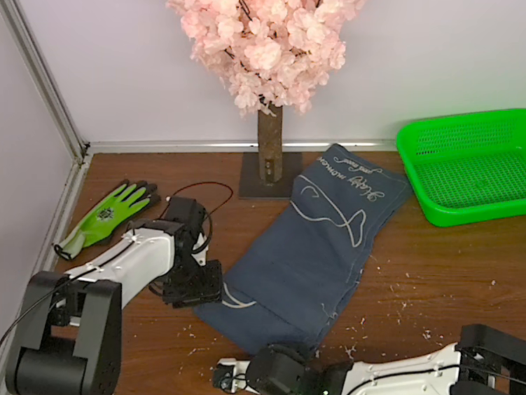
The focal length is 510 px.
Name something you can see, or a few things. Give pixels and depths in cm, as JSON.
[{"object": "green plastic basket", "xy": [488, 166], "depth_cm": 119.0}, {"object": "green black work glove", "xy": [121, 203], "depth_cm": 111.5}]
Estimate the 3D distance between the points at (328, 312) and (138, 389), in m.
0.357
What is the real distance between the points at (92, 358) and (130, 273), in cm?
11.9
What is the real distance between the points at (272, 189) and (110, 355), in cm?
67.3
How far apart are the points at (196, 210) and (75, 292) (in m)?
0.315
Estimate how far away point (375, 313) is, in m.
0.959
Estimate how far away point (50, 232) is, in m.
1.147
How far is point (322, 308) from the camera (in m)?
0.935
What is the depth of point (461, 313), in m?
0.958
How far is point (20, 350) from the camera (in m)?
0.496
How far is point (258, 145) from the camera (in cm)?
109.4
